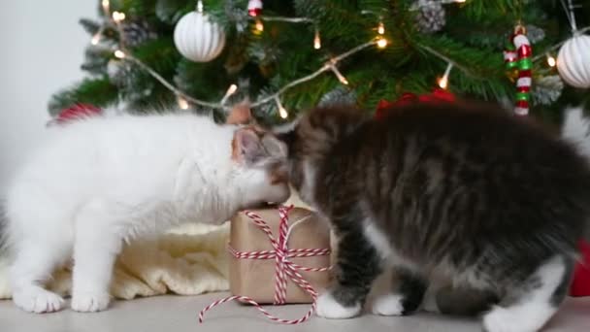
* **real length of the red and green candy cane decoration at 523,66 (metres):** 0.10
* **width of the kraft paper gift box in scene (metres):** 0.10
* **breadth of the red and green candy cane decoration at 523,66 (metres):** 0.03
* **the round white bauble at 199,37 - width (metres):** 0.06
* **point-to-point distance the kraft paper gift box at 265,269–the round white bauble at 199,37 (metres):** 0.29
